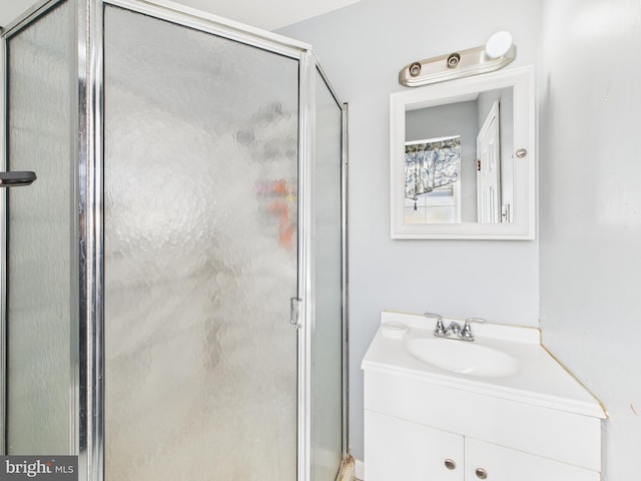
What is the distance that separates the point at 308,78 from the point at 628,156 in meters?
0.92

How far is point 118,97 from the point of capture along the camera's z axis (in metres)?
0.67

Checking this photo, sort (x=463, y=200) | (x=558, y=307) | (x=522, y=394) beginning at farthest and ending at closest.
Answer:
(x=463, y=200) > (x=558, y=307) > (x=522, y=394)

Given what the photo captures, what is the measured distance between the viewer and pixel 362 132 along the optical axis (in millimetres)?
1456

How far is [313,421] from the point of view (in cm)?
107

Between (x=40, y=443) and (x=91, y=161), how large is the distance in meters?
0.78

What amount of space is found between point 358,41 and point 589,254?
138 cm

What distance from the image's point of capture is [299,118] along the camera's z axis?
997mm

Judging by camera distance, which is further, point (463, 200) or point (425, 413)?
point (463, 200)

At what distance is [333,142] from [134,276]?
38.1 inches

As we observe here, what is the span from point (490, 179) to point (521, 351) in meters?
0.71

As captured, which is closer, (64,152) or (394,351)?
(64,152)

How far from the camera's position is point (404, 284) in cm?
139

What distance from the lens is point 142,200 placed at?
712 millimetres

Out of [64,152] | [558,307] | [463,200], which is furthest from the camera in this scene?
[463,200]

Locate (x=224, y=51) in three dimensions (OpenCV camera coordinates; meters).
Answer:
(-0.28, -0.56, 0.84)

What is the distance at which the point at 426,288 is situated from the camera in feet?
4.42

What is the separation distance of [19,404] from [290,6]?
6.55 feet

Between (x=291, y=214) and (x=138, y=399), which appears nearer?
(x=138, y=399)

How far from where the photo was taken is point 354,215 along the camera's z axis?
1481mm

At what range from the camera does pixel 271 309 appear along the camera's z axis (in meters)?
0.96

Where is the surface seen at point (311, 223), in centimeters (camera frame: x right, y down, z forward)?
(-3, -6, 103)

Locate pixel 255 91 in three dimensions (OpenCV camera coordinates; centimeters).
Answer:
(-21, -47, 90)
